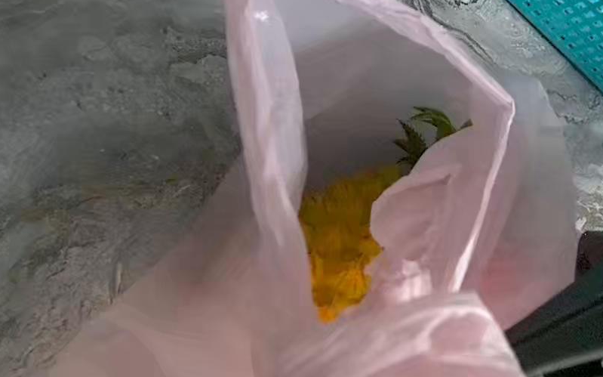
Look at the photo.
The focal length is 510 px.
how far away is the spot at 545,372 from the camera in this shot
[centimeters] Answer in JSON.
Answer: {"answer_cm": 10.1}
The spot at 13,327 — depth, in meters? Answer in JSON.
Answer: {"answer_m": 0.262}
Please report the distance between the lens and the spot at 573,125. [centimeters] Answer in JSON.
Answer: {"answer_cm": 39.8}
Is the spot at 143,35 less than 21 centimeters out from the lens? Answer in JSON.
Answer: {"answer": false}
